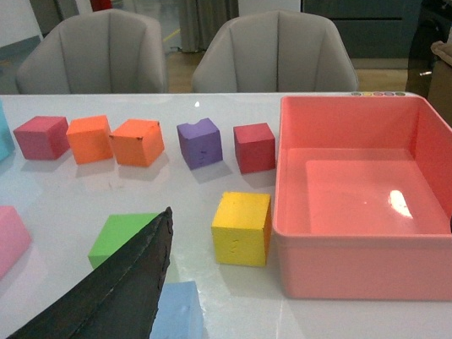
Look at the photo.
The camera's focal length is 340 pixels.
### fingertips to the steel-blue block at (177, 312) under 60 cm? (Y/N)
Y

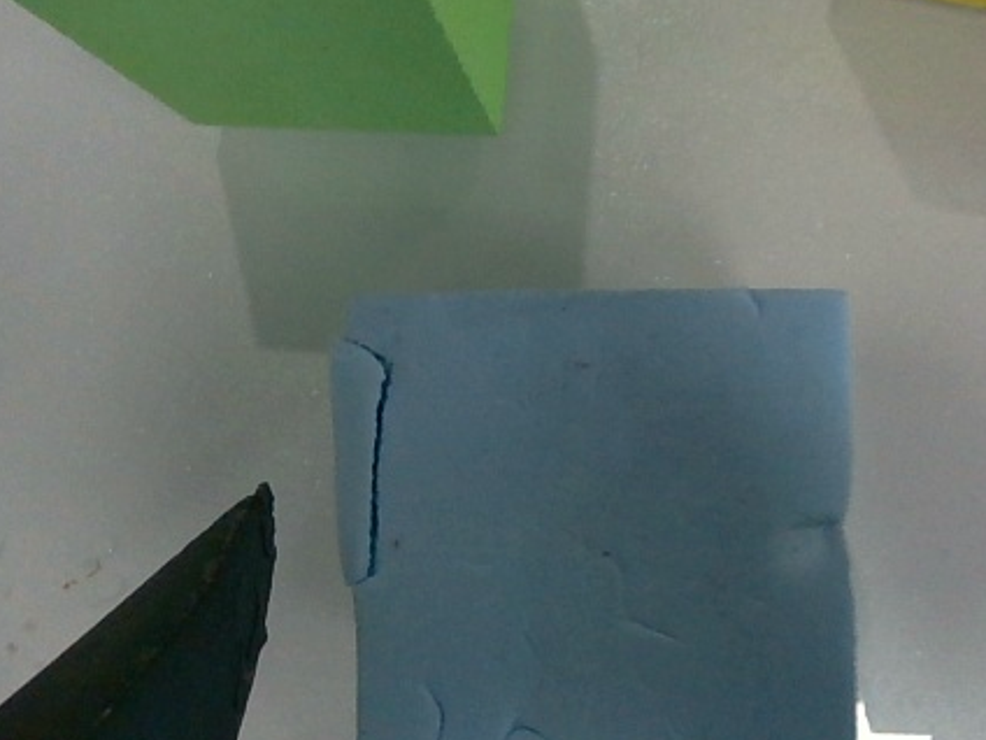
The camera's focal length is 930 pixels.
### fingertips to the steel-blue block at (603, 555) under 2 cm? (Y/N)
Y

